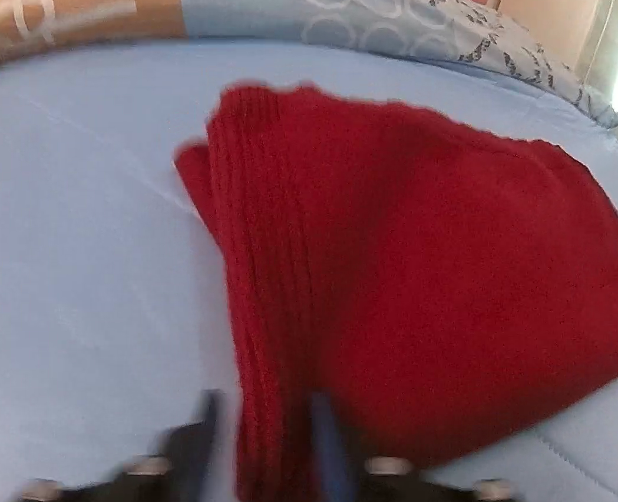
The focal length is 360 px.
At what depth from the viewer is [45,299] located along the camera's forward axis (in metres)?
0.15

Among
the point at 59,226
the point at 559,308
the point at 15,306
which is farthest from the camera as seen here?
the point at 59,226

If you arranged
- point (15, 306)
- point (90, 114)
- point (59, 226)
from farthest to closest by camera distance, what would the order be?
point (90, 114), point (59, 226), point (15, 306)

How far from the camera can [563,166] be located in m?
0.31

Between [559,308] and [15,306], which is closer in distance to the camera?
[15,306]

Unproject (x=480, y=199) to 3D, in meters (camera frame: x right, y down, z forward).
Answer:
(0.110, -0.036, 0.214)

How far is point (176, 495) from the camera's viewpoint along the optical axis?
6.2 centimetres

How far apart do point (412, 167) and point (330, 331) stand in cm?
13.2

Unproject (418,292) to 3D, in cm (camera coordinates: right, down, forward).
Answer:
(5.1, 1.8, 16.3)

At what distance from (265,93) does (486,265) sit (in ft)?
0.61

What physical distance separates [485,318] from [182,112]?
0.988ft

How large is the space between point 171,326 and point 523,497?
0.20m

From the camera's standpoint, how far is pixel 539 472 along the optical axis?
0.14 metres

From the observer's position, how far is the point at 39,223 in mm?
190

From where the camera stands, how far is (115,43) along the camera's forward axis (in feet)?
1.62

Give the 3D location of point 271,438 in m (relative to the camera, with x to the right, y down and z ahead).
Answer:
(-0.011, 0.059, 0.103)

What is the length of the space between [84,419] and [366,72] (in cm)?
52.3

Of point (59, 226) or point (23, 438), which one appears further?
point (59, 226)

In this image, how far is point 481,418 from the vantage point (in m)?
0.14

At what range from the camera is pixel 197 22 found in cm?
49.0

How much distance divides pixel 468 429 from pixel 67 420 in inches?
6.82

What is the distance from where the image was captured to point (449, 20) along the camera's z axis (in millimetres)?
571

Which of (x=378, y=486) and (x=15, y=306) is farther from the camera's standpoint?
(x=15, y=306)
